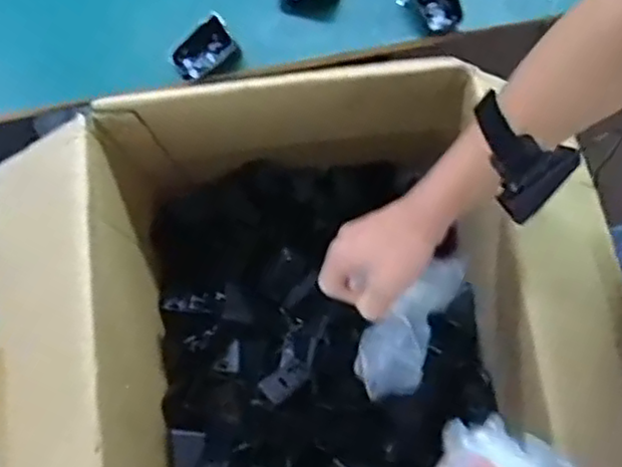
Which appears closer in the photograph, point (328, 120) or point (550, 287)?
point (550, 287)

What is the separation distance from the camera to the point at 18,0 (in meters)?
0.79

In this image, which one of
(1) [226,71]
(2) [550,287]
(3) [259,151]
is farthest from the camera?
(3) [259,151]

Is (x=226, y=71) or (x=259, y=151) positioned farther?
(x=259, y=151)

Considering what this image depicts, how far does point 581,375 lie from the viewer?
601 millimetres

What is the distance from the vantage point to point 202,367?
0.78m

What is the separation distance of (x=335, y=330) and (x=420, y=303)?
0.26 meters

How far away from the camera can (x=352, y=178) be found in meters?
0.88

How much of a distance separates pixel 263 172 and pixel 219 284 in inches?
5.91

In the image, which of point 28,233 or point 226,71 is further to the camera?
point 226,71

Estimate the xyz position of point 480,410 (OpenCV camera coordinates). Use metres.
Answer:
(0.188, 0.196, 0.757)

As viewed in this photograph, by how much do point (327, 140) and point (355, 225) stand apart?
245mm

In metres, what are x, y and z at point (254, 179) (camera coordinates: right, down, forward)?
(-0.070, -0.068, 0.869)

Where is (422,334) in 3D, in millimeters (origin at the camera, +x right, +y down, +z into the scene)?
(95, 86, 582)

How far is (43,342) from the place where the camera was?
0.63 m

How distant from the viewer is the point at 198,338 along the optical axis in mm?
819

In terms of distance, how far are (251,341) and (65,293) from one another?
10.80 inches

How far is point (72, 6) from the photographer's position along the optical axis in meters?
0.79

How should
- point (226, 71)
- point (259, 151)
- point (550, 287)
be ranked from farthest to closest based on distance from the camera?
1. point (259, 151)
2. point (226, 71)
3. point (550, 287)

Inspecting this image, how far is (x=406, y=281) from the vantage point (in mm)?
550

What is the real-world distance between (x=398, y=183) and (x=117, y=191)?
36.1 cm

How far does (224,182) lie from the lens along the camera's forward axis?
86.4 cm

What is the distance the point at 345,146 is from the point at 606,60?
1.305ft
